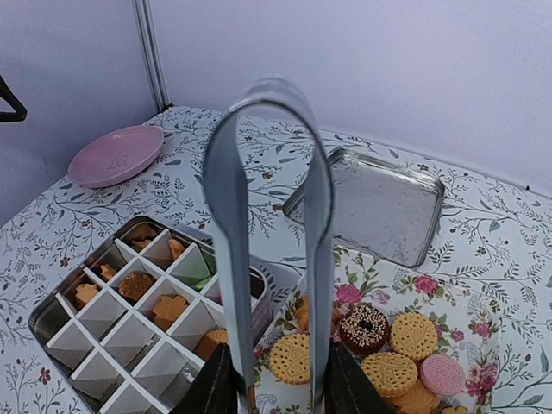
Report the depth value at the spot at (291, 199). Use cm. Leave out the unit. 38.6
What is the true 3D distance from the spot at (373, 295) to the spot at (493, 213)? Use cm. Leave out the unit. 24.7
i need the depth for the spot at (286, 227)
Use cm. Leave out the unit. 35.9
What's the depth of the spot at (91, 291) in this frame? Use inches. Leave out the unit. 9.8
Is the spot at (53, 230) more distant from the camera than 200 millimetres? Yep.
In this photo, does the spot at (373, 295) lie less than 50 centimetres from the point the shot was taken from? Yep.
